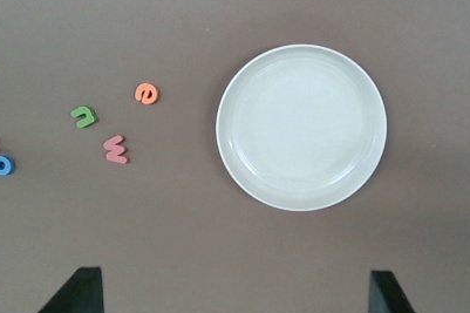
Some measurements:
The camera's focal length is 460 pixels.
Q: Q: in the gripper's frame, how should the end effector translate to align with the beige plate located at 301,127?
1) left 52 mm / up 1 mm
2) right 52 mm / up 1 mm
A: 2
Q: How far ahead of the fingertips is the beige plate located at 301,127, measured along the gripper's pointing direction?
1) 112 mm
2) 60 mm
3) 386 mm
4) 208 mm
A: 3
